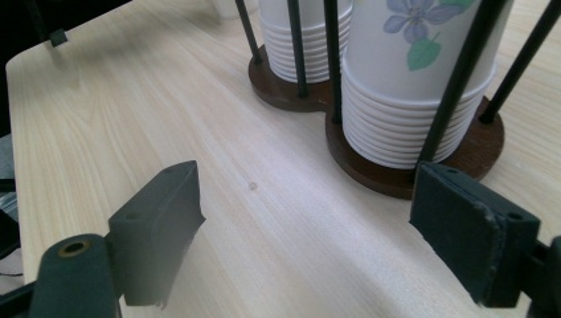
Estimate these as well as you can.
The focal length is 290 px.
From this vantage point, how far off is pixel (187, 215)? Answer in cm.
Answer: I'd estimate 8.5 cm.
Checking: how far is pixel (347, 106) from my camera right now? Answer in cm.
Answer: The camera is 16.6 cm from pixel (347, 106).
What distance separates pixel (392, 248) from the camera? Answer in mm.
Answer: 153 mm, roughly.
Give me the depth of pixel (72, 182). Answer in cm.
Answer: I'd estimate 22.7 cm.
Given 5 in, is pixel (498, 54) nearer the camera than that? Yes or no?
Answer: no
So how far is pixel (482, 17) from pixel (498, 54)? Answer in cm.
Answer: About 18.4 cm apart.
